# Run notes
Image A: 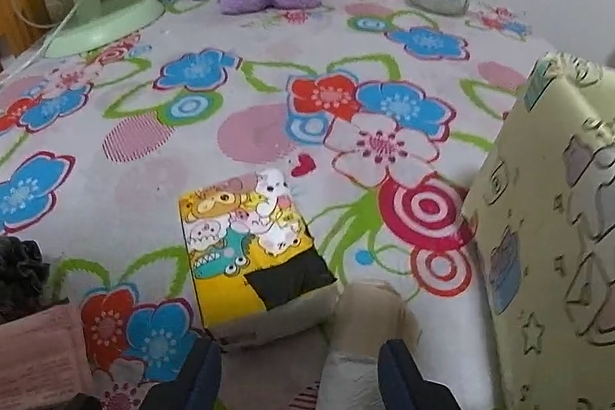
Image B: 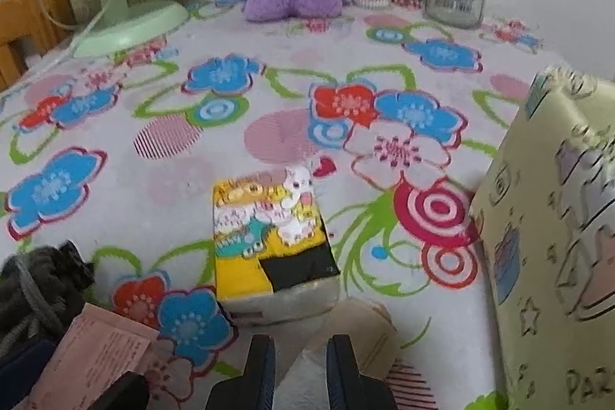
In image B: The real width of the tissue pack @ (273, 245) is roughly 5.0 cm.
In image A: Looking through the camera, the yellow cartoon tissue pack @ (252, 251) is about 15.5 cm away.
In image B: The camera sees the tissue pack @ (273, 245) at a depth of 17.4 cm.
